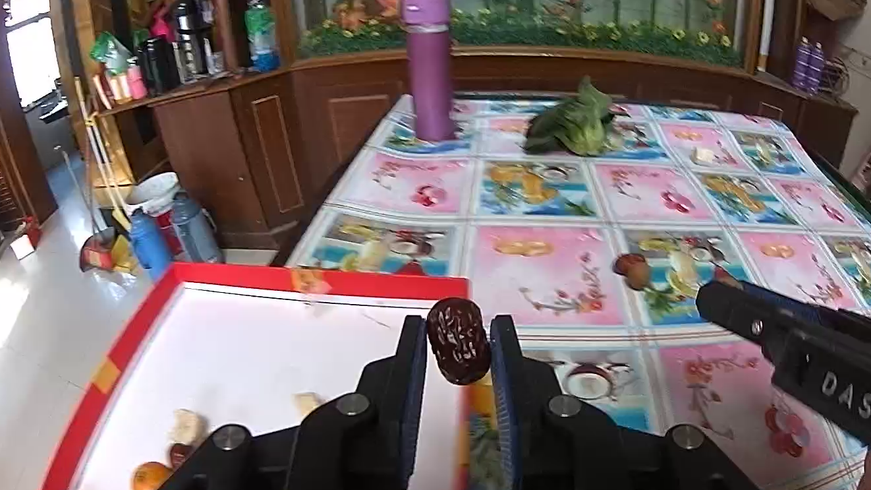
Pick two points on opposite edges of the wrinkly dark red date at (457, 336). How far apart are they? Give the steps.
True size ≈ 2.8 cm
Edge pixels: (447, 298), (471, 384)
Apparent size = sqrt((471 - 447)^2 + (384 - 298)^2) = 89 px
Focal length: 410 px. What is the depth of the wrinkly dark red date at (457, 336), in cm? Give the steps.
Depth = focal length * true size / apparent size = 410 * 2.8 / 89 = 12.9 cm
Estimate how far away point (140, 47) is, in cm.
108.7
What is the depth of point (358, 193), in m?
0.441
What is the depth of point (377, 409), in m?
0.078
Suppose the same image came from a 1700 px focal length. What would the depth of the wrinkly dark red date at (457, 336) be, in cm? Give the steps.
Depth = focal length * true size / apparent size = 1700 * 2.8 / 89 = 53.5 cm
